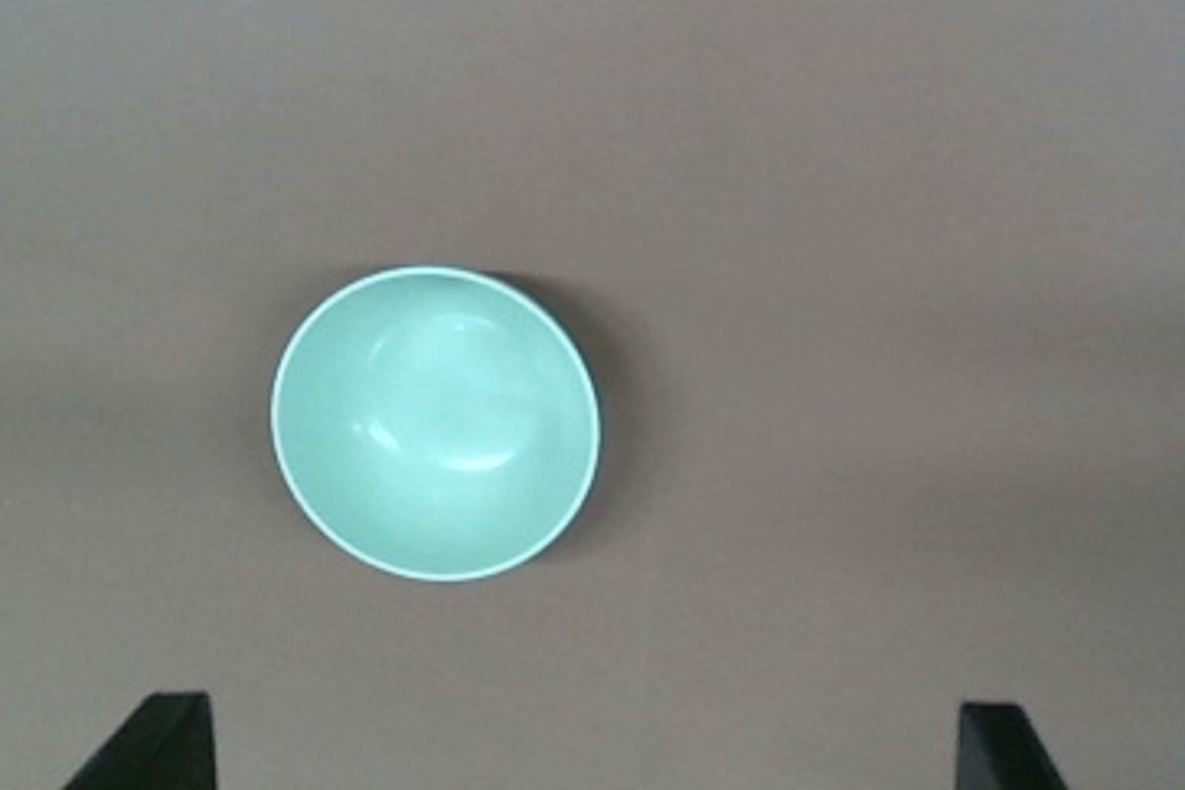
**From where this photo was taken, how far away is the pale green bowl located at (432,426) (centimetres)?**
Somewhere near 56.3 centimetres.

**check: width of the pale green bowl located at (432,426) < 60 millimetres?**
no

